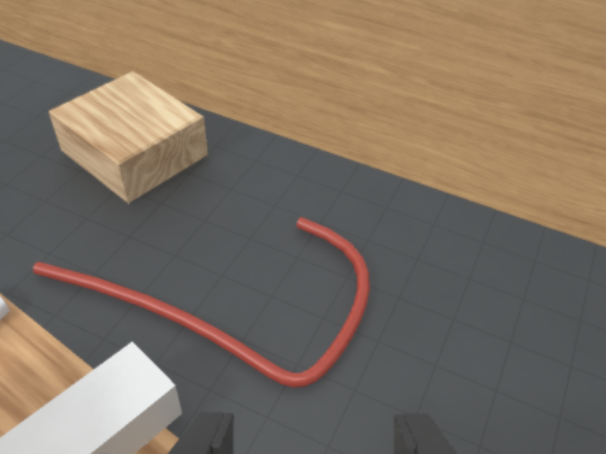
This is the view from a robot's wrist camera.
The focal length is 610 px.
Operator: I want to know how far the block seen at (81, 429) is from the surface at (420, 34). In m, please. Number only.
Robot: 1.99
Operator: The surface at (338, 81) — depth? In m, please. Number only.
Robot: 1.81
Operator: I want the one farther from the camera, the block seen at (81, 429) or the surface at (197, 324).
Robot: surface at (197, 324)
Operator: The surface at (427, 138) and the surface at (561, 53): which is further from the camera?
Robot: surface at (561, 53)
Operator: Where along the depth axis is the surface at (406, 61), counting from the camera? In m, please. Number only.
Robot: 1.90
